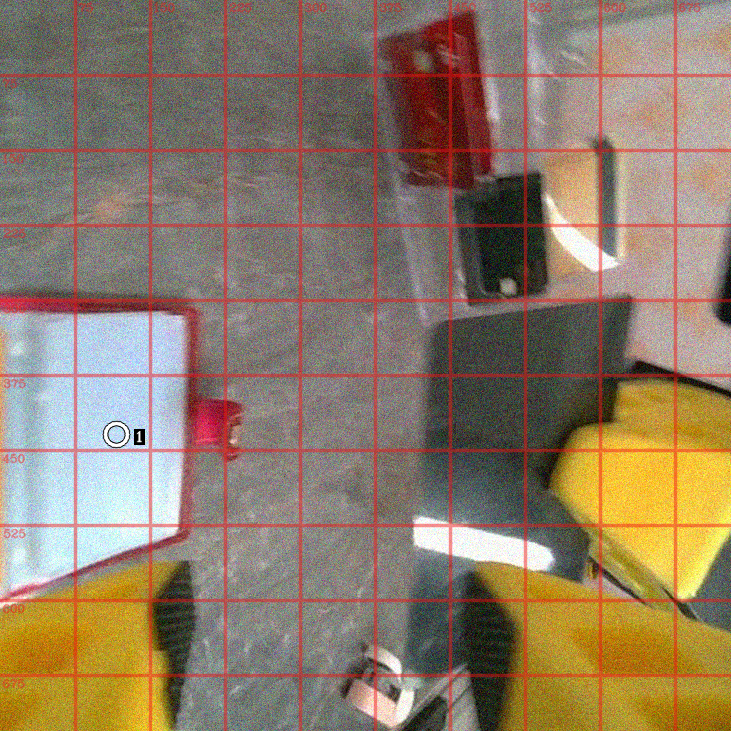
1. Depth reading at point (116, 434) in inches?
Maybe 8.9in.
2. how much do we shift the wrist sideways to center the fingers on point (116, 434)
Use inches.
Maybe 3.1in to the left.
